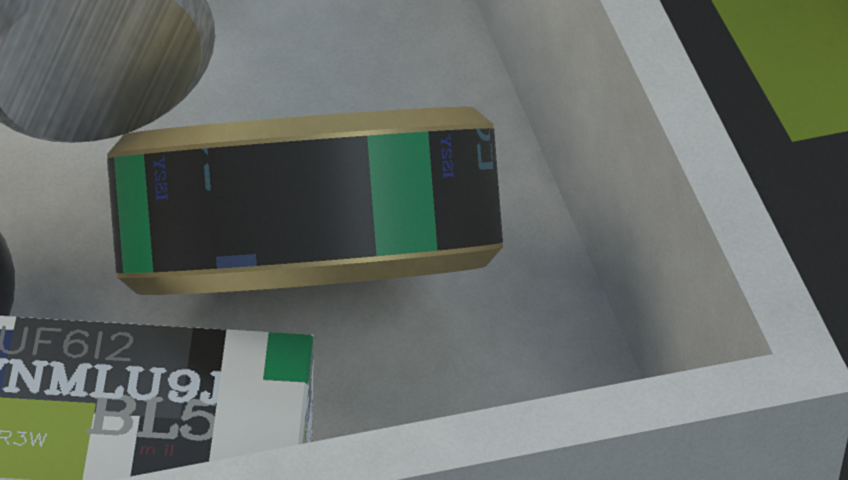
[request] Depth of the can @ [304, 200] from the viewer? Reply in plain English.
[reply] About 58.4 cm.
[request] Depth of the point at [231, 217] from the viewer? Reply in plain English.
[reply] About 58.6 cm.
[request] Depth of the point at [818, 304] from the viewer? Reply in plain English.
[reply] About 66.9 cm.
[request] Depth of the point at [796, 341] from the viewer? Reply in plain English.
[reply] About 55.8 cm.
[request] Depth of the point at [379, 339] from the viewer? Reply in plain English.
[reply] About 65.2 cm.
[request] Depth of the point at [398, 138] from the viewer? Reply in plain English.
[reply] About 59.0 cm.
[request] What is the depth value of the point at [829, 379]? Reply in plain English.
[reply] The camera is 55.1 cm from the point at [829, 379].
